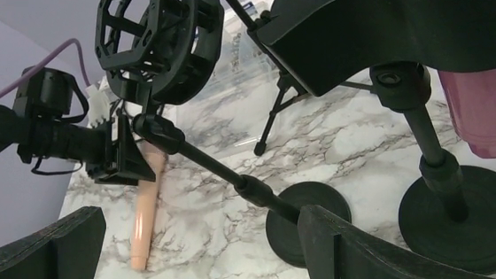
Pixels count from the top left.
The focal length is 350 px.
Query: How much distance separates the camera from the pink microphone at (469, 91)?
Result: Roughly 13.9 cm
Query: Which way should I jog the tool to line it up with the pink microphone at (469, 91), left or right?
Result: Right
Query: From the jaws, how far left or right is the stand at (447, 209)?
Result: 22.0 cm to the right
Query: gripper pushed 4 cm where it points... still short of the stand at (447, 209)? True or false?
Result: True
